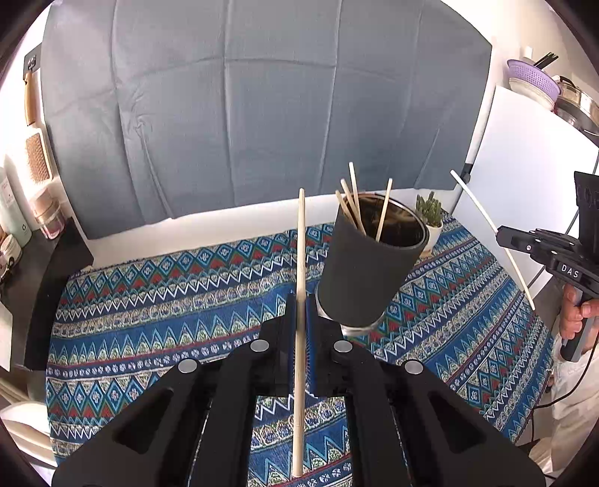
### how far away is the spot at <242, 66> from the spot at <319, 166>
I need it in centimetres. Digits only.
27

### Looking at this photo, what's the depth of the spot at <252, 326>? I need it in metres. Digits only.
0.30

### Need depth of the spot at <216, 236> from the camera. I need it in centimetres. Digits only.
51

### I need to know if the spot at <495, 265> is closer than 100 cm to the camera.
Yes.

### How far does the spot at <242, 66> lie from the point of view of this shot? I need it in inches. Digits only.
12

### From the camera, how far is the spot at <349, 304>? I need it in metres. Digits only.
0.27

